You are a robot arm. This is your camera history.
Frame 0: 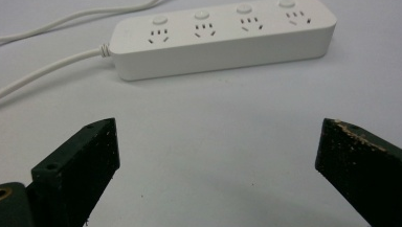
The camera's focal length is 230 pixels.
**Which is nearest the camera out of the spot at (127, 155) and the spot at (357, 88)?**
spot at (127, 155)

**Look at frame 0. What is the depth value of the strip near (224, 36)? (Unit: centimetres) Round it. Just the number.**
20

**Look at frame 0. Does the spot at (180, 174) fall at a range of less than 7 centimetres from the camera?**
no

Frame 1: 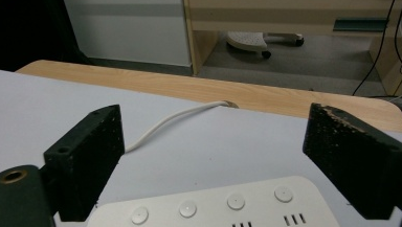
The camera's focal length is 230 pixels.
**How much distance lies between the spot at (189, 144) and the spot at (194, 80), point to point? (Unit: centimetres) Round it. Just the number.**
19

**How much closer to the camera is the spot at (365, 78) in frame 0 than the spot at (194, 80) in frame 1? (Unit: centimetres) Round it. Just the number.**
26

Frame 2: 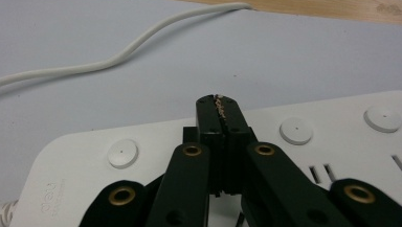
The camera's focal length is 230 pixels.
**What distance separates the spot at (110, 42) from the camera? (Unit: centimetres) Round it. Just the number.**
23

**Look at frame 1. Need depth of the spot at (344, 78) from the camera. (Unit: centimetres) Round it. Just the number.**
144

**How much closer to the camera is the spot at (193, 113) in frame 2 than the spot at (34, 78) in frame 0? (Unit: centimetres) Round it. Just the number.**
5

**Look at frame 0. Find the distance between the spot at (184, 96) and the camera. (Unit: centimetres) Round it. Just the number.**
20

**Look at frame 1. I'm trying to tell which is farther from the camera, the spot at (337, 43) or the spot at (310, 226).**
spot at (337, 43)

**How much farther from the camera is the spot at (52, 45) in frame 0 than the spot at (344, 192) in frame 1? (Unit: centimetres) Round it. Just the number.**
19

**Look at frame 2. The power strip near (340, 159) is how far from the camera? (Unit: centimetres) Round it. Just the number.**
10

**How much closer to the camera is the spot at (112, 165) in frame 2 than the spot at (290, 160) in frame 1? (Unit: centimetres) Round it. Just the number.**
16

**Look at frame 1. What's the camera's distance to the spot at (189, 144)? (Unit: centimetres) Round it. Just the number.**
30

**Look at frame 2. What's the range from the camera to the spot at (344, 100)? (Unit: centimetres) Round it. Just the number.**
12

